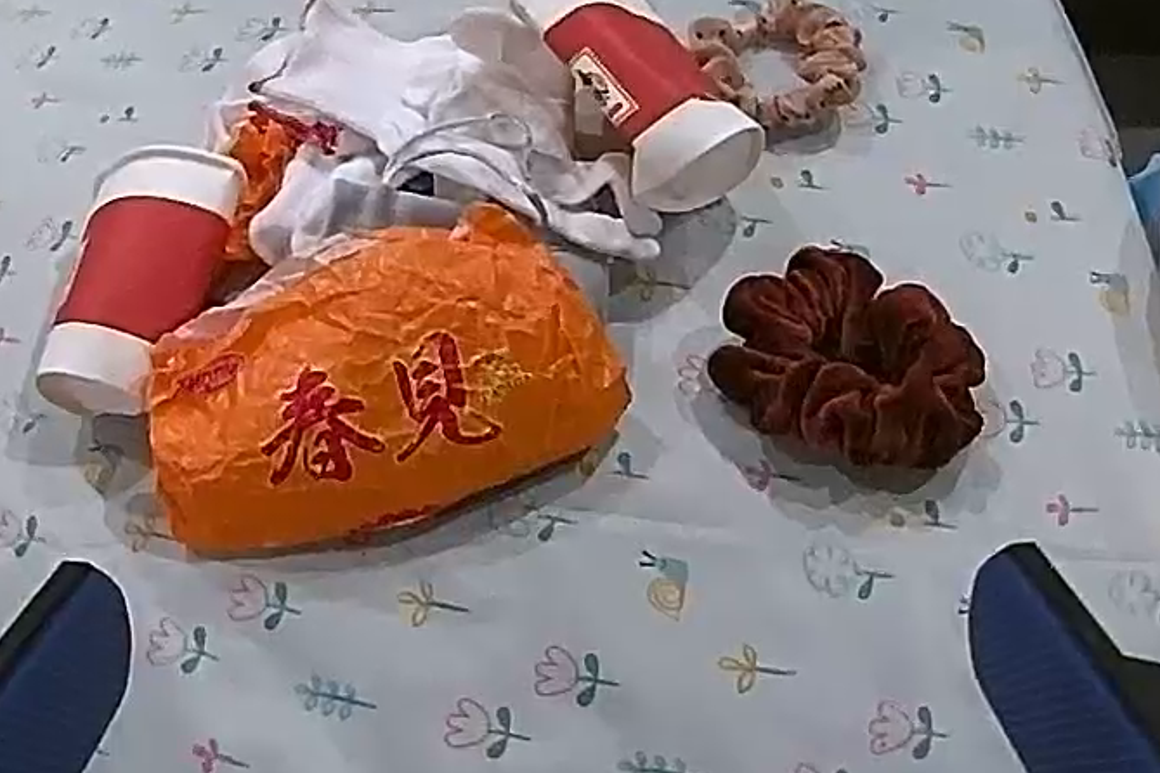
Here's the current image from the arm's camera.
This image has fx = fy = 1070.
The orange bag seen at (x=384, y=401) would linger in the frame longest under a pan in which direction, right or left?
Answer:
Left
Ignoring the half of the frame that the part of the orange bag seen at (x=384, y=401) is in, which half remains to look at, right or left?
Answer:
Right
